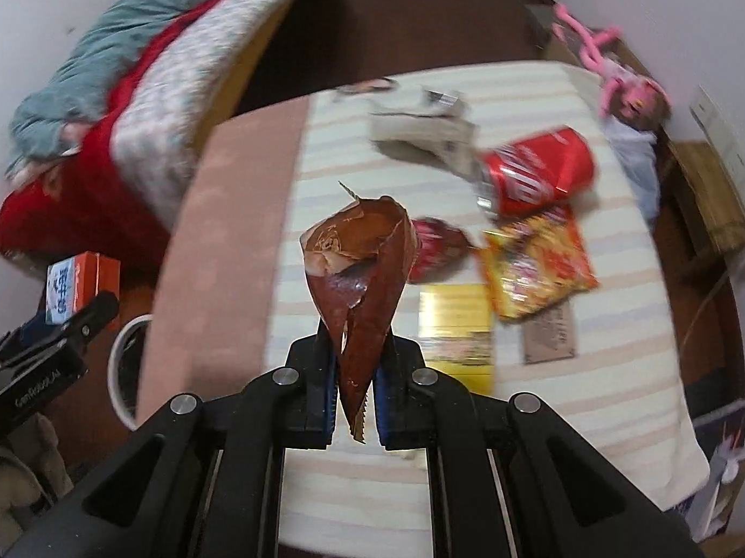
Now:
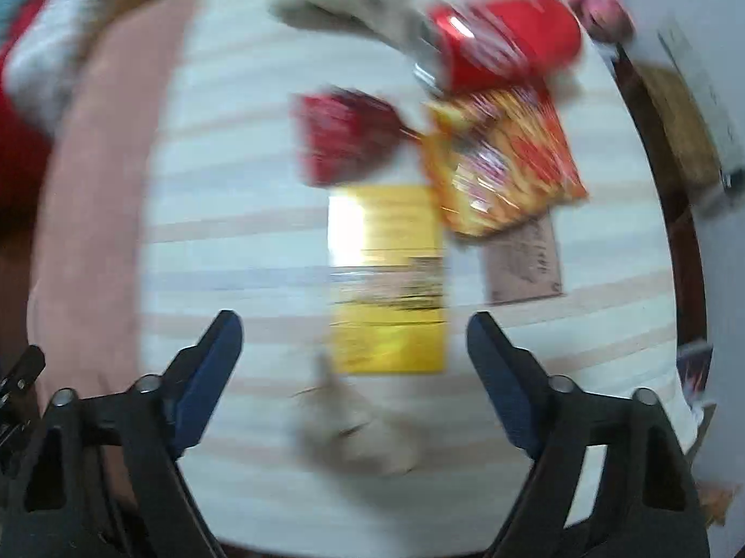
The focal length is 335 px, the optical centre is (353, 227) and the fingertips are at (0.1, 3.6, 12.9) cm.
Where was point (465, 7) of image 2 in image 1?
[511, 148]
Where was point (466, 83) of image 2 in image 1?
[509, 211]
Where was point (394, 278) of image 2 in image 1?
[458, 345]
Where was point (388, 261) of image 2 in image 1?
[454, 334]
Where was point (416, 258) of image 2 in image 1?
[474, 332]
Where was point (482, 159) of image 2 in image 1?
[519, 265]
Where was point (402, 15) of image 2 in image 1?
[468, 153]
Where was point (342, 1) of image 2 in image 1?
[424, 143]
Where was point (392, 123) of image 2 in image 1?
[460, 241]
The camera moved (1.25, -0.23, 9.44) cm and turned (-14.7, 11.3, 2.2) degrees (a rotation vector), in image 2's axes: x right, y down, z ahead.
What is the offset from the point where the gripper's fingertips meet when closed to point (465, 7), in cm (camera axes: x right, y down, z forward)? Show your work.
In image 1: (511, 148)
Lens distortion: too large to triangulate
Estimated depth: about 16.3 cm
Right of the camera: about 6.9 cm
Down from the camera: about -13.4 cm
Offset = (right, down, depth) - fingertips = (6.9, -13.4, 16.3) - (0.1, 3.6, 12.9) = (6.8, -17.0, 3.4) cm
Between the fingers? no
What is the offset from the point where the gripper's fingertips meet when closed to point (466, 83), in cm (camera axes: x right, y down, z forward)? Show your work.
In image 1: (509, 211)
Lens distortion: too large to triangulate
Estimated depth: about 17.1 cm
Right of the camera: about 6.5 cm
Down from the camera: about -8.3 cm
Offset = (right, down, depth) - fingertips = (6.5, -8.3, 17.1) - (0.1, 3.6, 12.9) = (6.4, -11.9, 4.2) cm
Between the fingers? no
